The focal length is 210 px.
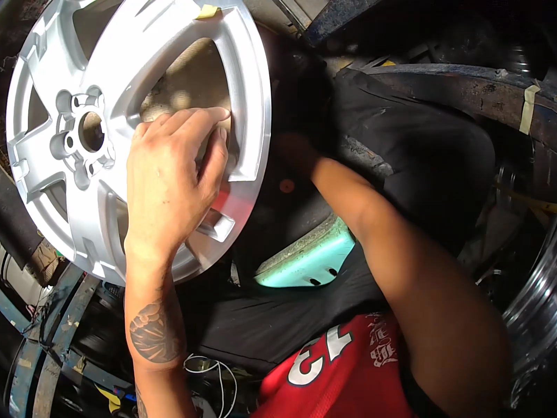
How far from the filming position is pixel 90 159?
0.686 feet

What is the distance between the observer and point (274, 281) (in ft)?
1.429

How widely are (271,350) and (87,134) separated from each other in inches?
19.25

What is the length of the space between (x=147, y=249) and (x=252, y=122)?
0.475 ft

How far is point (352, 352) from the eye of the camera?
0.680ft

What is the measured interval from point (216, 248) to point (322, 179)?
0.765ft

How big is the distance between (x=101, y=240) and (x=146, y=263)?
0.156 metres

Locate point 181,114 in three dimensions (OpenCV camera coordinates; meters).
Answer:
(-0.085, -0.084, 0.162)

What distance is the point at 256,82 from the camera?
0.155 meters

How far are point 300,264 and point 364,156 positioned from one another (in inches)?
19.96

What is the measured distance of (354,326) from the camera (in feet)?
0.841

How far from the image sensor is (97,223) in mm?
218

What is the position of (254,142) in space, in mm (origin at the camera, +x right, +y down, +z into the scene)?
(-21, -59, 183)

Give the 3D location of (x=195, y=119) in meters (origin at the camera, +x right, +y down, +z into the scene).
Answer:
(-0.067, -0.073, 0.154)

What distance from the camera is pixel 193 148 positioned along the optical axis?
153mm

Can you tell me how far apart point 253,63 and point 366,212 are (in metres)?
0.227

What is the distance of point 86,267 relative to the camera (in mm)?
252

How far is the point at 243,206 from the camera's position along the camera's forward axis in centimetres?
21.0
